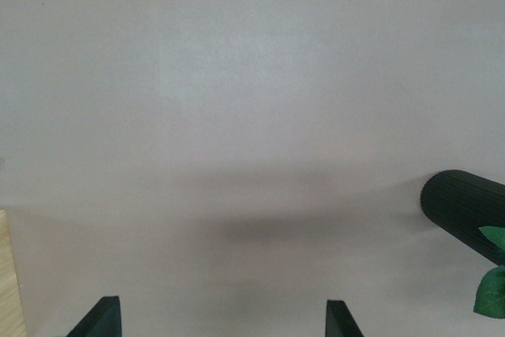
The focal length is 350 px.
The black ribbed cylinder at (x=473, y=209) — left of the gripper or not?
No.
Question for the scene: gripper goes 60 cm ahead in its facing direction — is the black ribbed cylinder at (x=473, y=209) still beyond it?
No.
